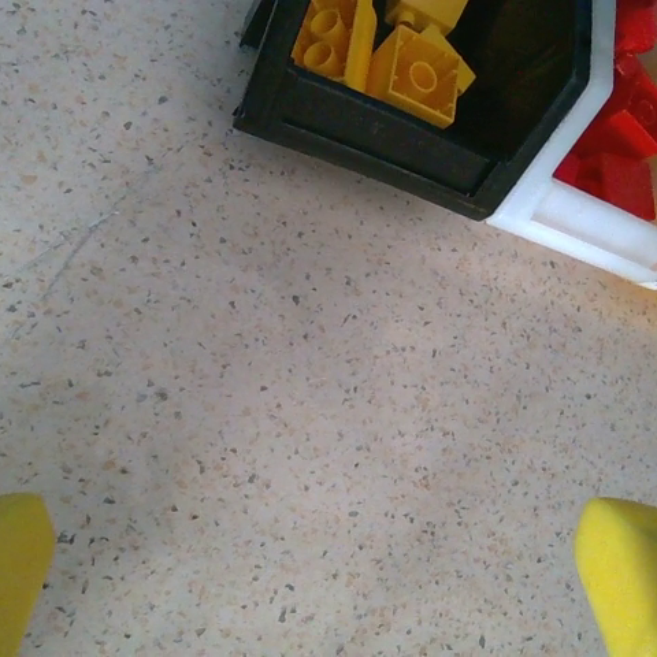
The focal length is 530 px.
Q1. How far is the black bin at column 386, row 137 from the tool's pointing line, up or down, in the wrist camera image? Roughly is fine. Spell it out.
A1. four centimetres up

Q2. For alignment with the black bin at column 386, row 137, what lateral step should the arm take? Roughly is fine. Spell it out.
A2. three centimetres right

Q3. Forward gap along the approach axis between gripper tips and the black bin at column 386, row 137? Roughly is fine. Spell it out.
A3. fifteen centimetres

